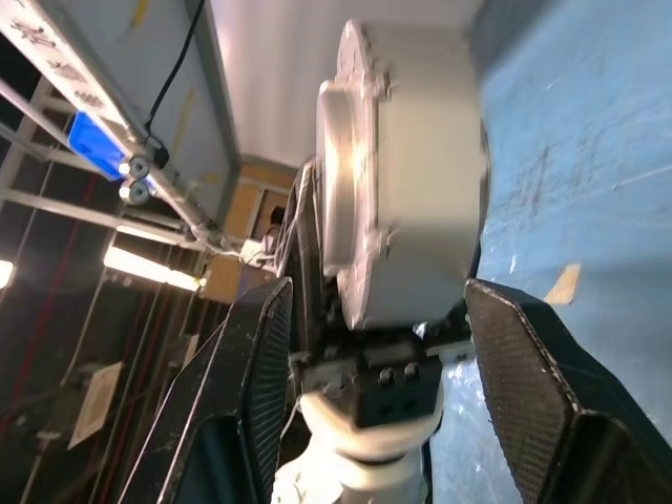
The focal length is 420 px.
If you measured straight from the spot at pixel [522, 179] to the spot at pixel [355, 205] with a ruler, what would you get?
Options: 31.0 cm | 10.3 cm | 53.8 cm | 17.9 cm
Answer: 31.0 cm
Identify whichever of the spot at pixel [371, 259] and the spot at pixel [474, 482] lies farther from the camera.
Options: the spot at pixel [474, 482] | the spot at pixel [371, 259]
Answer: the spot at pixel [474, 482]
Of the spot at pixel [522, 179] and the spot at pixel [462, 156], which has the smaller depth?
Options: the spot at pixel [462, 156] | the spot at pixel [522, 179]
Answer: the spot at pixel [462, 156]
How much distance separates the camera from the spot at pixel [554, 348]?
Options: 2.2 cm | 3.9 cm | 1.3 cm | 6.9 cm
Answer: 6.9 cm
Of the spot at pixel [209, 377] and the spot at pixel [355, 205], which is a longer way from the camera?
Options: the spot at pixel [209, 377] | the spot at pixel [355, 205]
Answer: the spot at pixel [355, 205]
